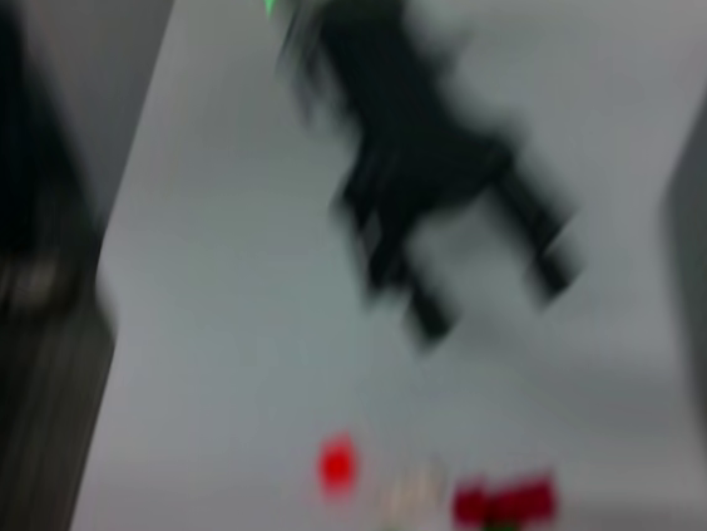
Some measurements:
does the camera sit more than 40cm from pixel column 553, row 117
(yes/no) yes
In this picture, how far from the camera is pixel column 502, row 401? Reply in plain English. Relative to the camera, pixel column 502, row 401 sits at a depth of 43.1cm.
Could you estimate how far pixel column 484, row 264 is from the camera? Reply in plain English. Pixel column 484, row 264 appears at a camera distance of 49.2cm.
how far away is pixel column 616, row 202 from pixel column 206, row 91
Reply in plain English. As the crow flies, pixel column 206, row 91 to pixel column 616, row 202 is 32.4cm.
